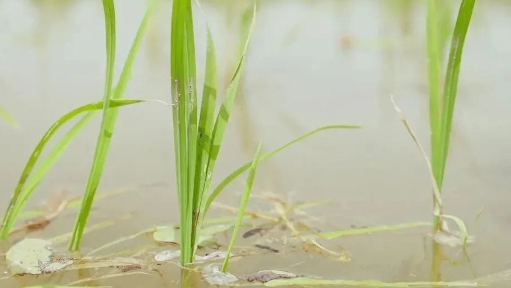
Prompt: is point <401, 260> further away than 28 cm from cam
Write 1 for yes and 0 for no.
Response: 1

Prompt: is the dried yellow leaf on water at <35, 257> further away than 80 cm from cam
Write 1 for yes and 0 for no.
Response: 0

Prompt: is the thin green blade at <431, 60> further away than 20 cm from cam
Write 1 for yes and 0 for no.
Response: 1

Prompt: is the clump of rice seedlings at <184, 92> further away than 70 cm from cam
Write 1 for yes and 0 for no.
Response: 0

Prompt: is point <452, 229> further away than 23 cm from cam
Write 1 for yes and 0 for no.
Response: 1

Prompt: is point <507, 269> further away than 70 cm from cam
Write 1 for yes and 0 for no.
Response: 0

